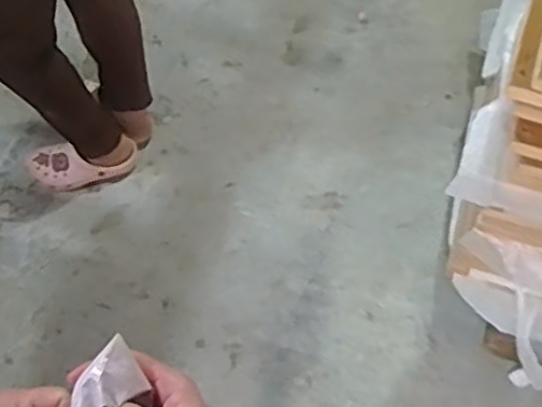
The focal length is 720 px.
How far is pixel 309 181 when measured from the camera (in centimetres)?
169.3

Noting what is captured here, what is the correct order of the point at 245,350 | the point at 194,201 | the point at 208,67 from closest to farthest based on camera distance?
the point at 245,350
the point at 194,201
the point at 208,67

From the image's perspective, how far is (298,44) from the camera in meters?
1.839

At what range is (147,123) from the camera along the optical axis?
1.650 metres

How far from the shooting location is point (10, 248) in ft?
4.834

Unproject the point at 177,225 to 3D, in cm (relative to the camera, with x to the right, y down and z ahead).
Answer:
(-20.4, 4.8, 156.0)

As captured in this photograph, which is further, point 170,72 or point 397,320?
point 170,72

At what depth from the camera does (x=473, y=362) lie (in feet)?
4.860

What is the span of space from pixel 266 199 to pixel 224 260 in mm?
196

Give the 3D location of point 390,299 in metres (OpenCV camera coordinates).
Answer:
(0.245, 0.202, 1.555)

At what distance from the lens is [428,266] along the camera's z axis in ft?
5.248

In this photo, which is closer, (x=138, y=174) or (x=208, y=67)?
(x=138, y=174)

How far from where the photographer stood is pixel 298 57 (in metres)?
1.825

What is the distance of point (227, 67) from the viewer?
1774 millimetres

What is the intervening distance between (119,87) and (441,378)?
882 mm

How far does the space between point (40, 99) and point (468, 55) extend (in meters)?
1.035

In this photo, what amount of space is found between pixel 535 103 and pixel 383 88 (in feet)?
2.734

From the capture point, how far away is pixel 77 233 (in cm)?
151.3

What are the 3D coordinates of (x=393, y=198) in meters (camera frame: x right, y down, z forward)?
(0.267, -0.009, 1.679)

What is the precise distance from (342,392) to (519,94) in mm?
698

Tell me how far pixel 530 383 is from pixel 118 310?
822 mm

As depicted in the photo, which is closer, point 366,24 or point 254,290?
point 254,290

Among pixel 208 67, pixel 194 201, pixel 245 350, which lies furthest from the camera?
pixel 208 67
